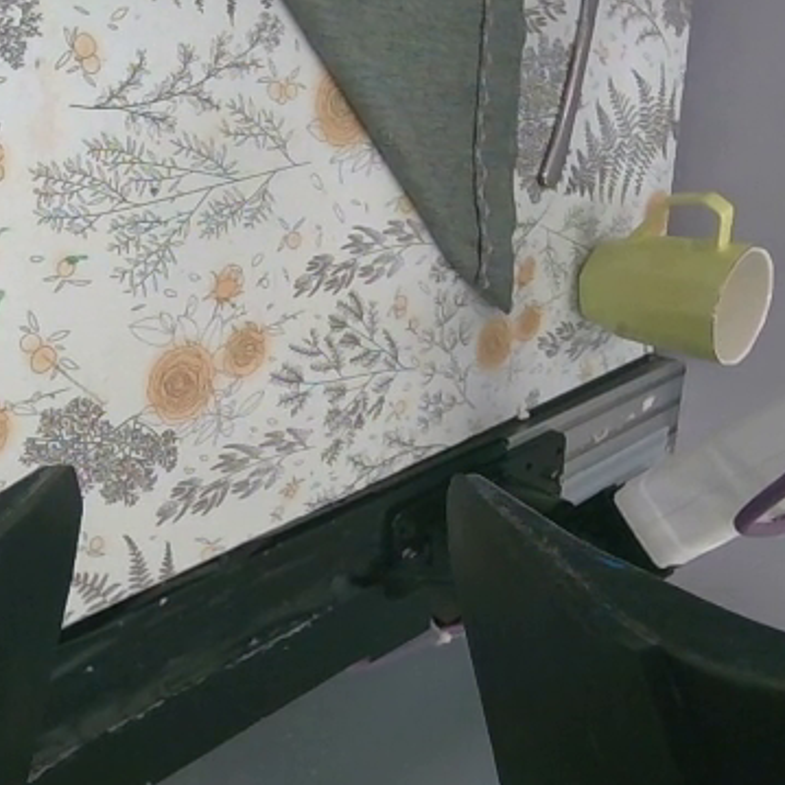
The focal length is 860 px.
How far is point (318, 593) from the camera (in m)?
0.548
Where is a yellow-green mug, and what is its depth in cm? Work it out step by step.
Location: (689, 298)
Opposite edges: (601, 244), (770, 297)
Size in the image = sqrt((770 - 601)^2 + (297 - 244)^2) = 177 px
Actual size: about 11.9 cm
Depth = focal length * actual size / size in the image = 860 * 11.9 / 177 = 57.8 cm
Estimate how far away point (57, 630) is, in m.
0.137
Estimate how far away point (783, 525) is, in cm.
45.5
